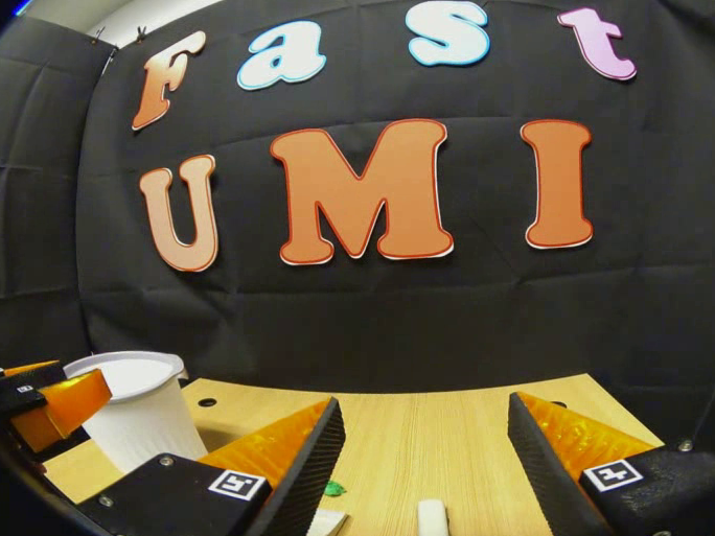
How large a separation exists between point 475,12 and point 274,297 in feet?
2.817

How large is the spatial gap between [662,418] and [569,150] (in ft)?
2.841

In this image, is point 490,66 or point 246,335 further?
point 246,335

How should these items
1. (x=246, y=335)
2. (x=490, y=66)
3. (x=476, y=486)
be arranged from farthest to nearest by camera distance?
(x=246, y=335) → (x=490, y=66) → (x=476, y=486)

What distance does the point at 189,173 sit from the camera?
0.657 m

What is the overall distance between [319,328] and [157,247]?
455 mm

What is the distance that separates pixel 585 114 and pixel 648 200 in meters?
0.261

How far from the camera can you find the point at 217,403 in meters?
0.703

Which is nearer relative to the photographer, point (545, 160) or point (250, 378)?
point (545, 160)

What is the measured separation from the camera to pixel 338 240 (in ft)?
2.118

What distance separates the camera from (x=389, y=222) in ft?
2.019

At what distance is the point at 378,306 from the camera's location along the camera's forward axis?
663mm

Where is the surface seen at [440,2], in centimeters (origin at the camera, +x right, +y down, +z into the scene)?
(15.4, -68.5, 51.2)

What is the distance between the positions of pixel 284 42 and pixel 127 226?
2.092 ft

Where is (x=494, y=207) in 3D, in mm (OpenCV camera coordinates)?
(257, -129, 582)

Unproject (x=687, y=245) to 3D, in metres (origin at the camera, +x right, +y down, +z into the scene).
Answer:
(0.749, -0.048, 0.486)

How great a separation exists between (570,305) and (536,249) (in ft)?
0.541

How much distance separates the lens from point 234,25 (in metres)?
0.594

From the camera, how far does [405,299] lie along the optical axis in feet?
2.133

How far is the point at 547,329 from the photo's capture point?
61.6 centimetres

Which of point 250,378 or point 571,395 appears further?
point 250,378

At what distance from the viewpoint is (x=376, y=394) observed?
2.374ft

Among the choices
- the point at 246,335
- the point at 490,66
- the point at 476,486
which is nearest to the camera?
the point at 476,486
